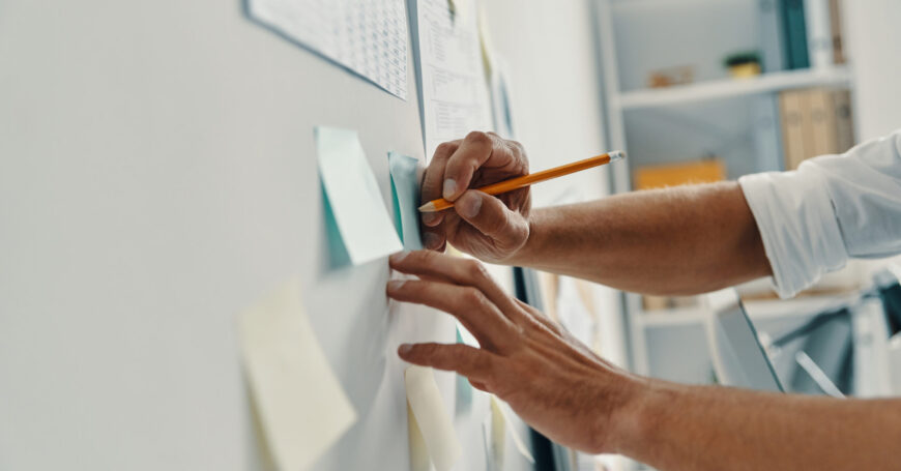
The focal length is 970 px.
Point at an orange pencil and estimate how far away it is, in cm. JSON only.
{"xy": [531, 179], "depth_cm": 78.8}
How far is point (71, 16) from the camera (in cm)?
47.7
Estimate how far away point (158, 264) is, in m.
0.51
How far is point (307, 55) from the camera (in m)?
0.61
